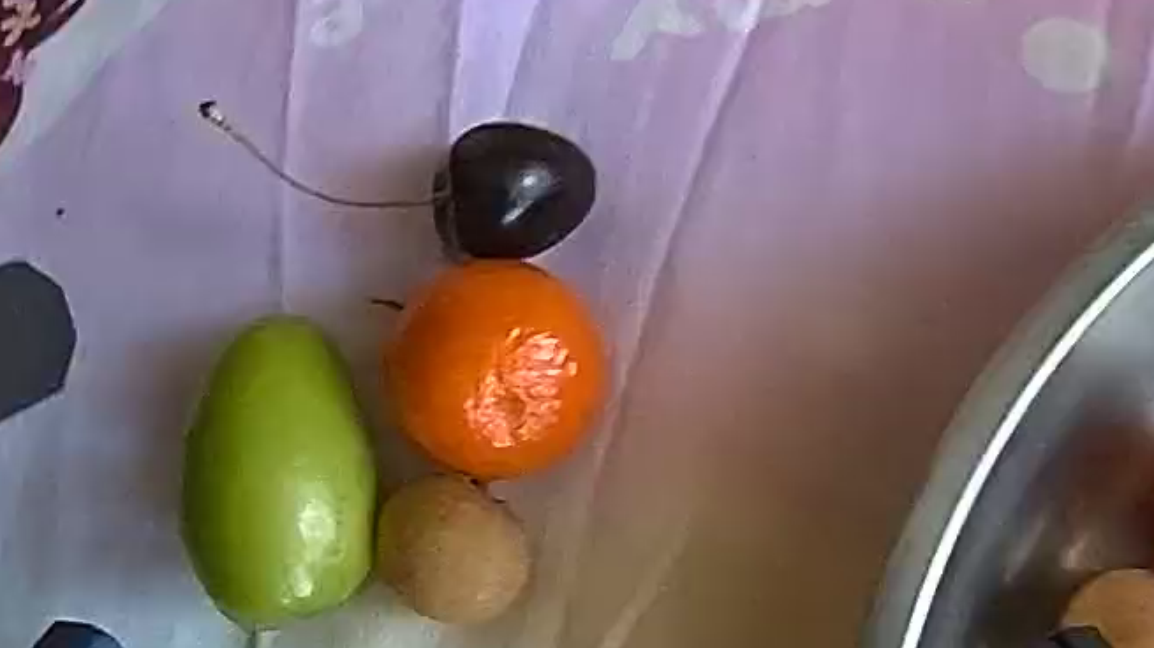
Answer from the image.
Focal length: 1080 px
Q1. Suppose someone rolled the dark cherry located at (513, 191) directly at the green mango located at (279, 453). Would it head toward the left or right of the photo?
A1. left

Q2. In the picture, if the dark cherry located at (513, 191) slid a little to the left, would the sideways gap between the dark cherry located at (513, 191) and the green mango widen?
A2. no

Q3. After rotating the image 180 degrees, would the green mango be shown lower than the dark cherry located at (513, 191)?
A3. no

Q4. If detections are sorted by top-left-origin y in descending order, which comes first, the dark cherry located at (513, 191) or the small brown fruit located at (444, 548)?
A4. the small brown fruit

